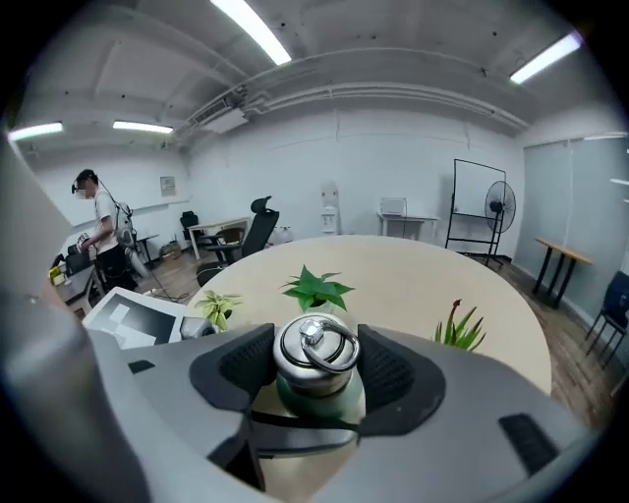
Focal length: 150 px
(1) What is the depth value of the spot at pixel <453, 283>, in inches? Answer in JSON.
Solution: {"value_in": 13.9}
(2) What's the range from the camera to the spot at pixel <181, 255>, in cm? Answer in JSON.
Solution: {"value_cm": 305.9}
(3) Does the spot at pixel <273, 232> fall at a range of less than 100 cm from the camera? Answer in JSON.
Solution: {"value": false}
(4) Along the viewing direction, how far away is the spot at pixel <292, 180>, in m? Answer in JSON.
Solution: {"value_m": 2.586}
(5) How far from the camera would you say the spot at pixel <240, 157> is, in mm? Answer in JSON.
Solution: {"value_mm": 2686}
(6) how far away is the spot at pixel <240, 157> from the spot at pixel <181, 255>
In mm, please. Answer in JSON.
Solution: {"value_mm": 2838}
